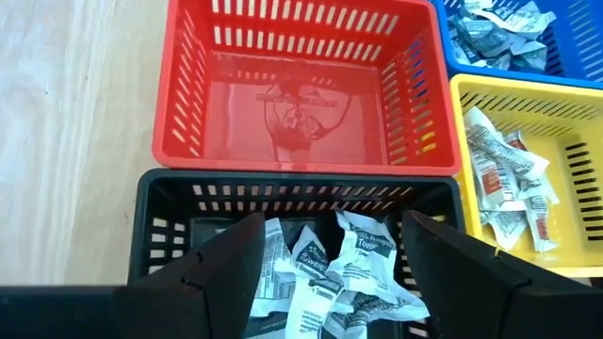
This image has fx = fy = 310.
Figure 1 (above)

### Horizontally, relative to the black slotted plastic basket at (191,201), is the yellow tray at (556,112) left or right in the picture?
Right.

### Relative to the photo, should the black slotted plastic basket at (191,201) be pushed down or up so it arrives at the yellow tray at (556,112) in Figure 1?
Up.

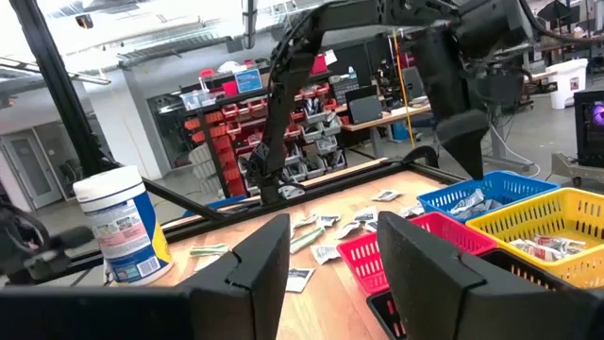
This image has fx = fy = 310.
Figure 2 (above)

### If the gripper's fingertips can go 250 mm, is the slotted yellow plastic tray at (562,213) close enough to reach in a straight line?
No.

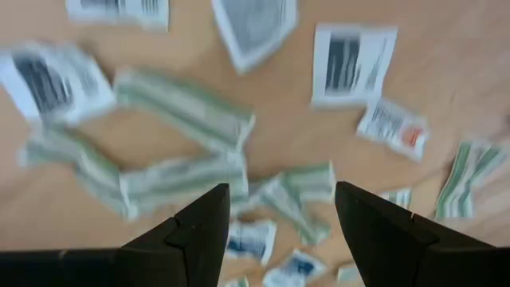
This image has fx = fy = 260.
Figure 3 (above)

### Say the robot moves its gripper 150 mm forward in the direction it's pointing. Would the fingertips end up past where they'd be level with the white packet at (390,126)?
Yes.

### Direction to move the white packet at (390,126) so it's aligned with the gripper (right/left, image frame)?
Left.

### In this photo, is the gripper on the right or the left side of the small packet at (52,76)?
Right.

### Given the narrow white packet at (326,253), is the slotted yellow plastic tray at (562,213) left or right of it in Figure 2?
Right.

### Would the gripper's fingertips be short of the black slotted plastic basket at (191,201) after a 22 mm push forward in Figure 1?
Yes.

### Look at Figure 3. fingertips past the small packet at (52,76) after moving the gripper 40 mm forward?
No.

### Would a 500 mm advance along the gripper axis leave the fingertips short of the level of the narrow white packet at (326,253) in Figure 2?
No.

